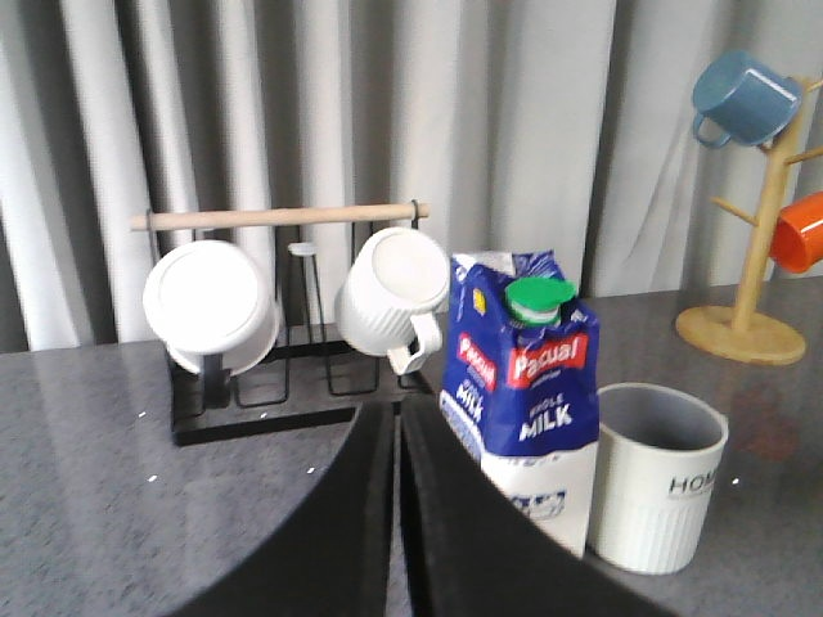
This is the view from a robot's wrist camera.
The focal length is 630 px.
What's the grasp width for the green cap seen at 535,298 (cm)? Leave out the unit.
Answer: 2.9
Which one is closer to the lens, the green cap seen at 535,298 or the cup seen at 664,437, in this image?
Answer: green cap
